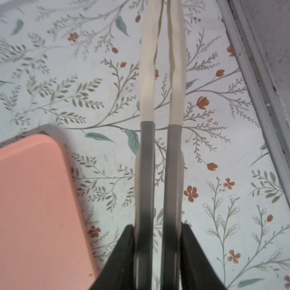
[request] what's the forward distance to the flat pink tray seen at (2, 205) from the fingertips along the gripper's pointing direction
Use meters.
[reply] 0.094m.
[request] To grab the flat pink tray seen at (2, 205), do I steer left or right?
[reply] Left.
